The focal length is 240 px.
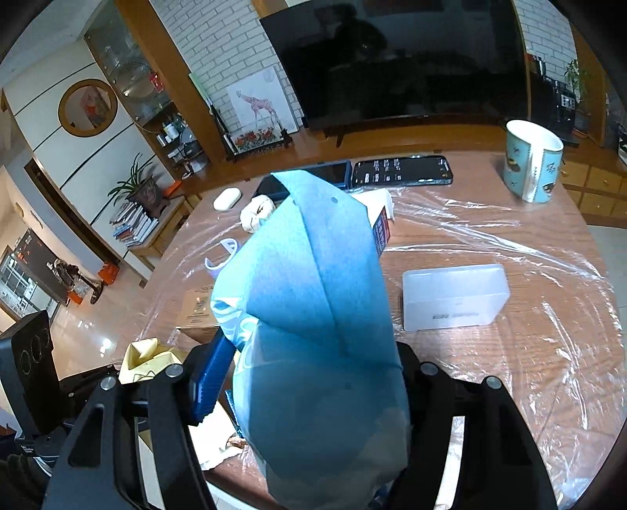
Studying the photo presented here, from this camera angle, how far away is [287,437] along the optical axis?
2.17 inches

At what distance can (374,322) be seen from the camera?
6.7 cm

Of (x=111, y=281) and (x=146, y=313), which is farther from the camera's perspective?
(x=111, y=281)

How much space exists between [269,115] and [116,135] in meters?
1.235

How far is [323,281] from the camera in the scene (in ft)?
0.227

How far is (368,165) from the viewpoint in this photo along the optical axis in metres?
0.334

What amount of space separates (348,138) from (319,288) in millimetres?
1276

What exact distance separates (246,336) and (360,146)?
3.799ft

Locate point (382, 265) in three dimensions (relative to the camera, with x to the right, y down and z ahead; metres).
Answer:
(0.080, 0.001, 0.231)

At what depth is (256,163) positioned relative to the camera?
53.03 inches

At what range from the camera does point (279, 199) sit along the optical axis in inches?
14.11

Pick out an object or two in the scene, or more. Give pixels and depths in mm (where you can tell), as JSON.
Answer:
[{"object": "mug", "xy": [533, 161]}, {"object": "blue bag", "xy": [314, 294], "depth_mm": 69}, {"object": "translucent box", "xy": [455, 296], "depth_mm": 139}]

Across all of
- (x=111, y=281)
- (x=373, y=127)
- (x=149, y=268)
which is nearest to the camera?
(x=373, y=127)

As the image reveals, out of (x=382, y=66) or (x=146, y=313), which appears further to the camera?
(x=382, y=66)

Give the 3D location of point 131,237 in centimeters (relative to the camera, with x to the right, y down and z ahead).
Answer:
(-116.4, -18.2, 134.4)

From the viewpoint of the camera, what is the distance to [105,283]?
8.059 feet

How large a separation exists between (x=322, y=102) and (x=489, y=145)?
2.729 ft

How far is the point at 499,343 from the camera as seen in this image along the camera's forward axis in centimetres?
13.9
